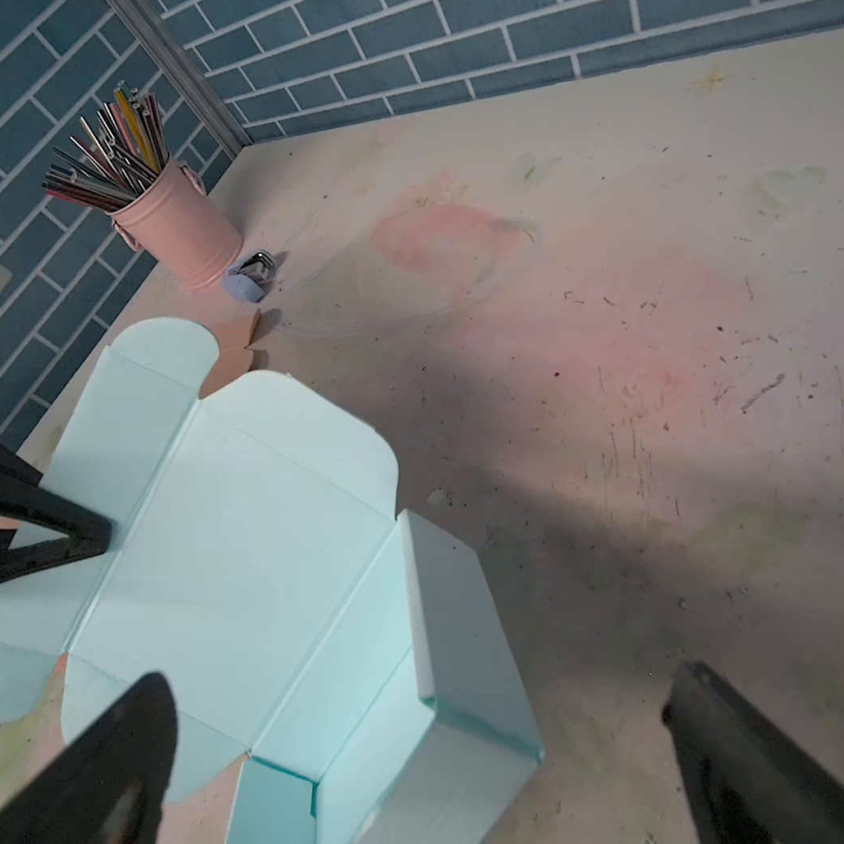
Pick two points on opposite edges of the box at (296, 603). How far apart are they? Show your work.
True size ~ 18.2 cm
Opposite edges: (201, 787), (382, 439)
Size in the image = sqrt((382 - 201)**2 + (787 - 439)**2) = 392 px
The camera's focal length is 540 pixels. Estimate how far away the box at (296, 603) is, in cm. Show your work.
Distance = focal length * true size / size in the image = 540 * 18.2 / 392 = 25.1 cm
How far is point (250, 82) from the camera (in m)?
0.78
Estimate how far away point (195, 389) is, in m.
0.23
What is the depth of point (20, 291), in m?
0.68
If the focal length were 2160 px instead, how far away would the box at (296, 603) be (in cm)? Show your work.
Distance = focal length * true size / size in the image = 2160 * 18.2 / 392 = 100.3 cm
